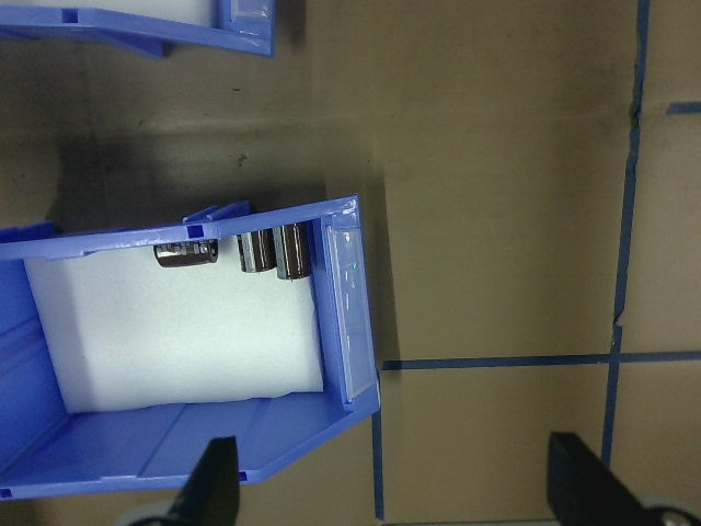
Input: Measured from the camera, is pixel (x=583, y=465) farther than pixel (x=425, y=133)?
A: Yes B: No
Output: B
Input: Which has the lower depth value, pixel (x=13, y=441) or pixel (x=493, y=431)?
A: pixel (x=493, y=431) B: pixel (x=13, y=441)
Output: B
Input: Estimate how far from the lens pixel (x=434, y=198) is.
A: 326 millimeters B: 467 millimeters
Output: B
